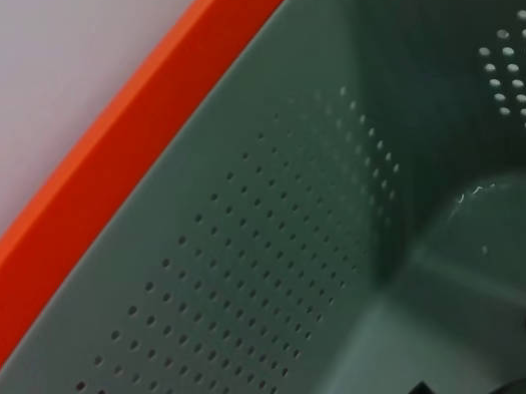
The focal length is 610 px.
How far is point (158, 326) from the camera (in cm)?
23.4
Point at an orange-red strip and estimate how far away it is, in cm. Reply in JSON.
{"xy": [50, 235], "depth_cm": 19.4}
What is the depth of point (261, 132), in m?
0.24
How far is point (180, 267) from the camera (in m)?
0.23
